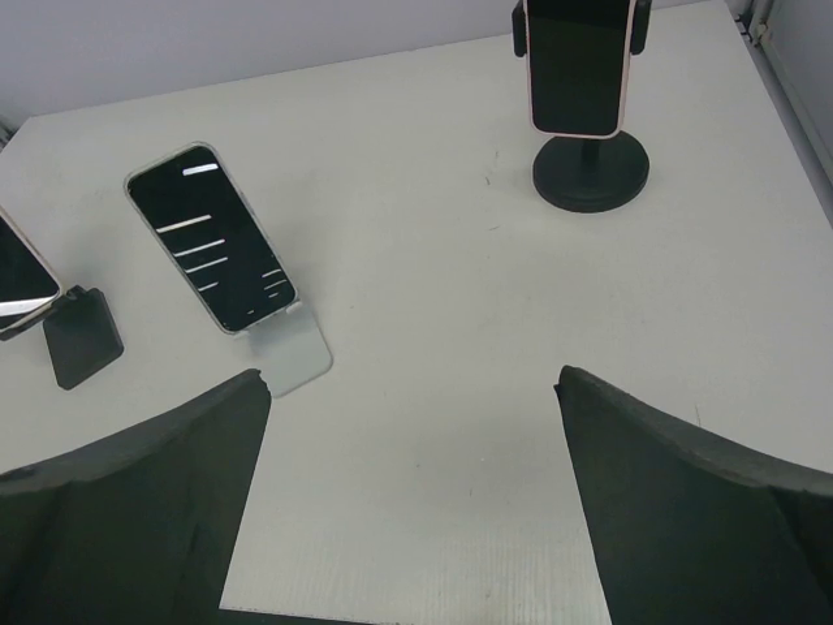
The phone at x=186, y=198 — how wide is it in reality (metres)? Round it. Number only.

0.07

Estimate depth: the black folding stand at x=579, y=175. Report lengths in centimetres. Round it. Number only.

50

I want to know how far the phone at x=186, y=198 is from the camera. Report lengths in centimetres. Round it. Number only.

39

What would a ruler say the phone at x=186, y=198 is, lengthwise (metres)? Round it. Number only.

0.14

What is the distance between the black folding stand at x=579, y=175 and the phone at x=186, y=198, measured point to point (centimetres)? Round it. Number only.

36

